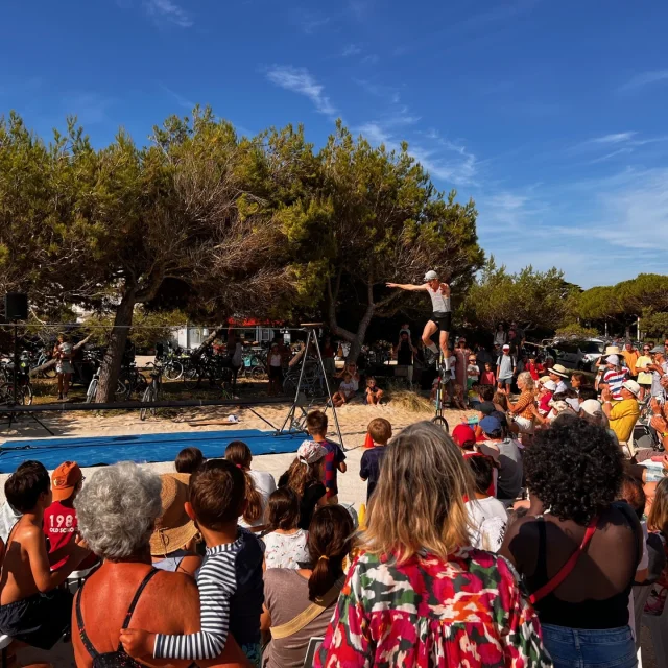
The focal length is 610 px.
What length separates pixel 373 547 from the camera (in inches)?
63.0

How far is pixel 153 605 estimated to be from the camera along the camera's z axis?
1776 millimetres

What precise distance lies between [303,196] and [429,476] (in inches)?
574

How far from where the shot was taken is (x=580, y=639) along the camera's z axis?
6.26ft

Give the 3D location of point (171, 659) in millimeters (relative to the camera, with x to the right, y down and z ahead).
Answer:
(-473, 948, 1783)

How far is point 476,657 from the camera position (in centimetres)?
149

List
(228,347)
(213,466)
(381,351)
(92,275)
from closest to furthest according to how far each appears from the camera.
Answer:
(213,466), (92,275), (228,347), (381,351)

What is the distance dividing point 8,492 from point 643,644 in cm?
376

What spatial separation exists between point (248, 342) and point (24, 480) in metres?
22.1

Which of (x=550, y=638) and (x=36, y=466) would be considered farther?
(x=36, y=466)

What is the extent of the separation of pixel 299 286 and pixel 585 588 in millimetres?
12913

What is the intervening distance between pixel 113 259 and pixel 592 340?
21686mm

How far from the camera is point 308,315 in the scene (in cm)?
1889

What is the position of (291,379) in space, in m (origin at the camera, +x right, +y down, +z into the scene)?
(-1.10, 1.18, 15.87)

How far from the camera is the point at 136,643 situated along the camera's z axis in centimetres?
169

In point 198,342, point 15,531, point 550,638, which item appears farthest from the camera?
point 198,342

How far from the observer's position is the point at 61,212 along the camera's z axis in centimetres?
1210

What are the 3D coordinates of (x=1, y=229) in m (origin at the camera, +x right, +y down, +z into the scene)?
(-6.33, -2.00, 11.64)

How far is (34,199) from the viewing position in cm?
1163

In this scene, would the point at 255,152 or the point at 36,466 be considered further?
the point at 255,152

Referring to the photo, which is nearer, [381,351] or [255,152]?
[255,152]

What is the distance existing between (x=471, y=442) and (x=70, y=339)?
15.2 metres

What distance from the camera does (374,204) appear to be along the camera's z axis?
702 inches
